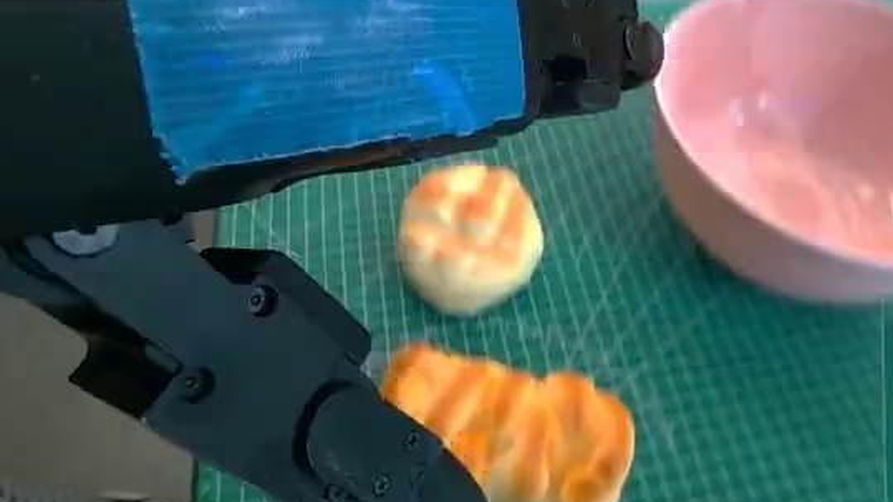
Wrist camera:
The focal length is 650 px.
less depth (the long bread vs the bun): The long bread
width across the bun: 74 mm
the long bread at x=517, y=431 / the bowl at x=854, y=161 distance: 278 mm
